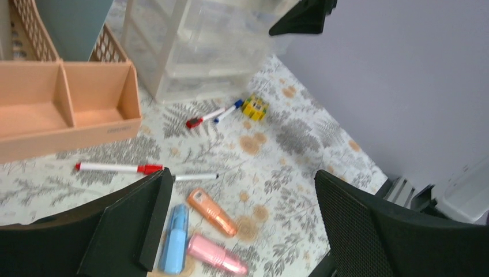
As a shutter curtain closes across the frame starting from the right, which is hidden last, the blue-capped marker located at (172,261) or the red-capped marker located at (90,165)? The red-capped marker.
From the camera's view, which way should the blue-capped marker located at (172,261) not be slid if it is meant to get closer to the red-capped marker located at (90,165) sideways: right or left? Right.
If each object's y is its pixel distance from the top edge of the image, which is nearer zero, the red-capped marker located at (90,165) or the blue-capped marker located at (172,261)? The red-capped marker.
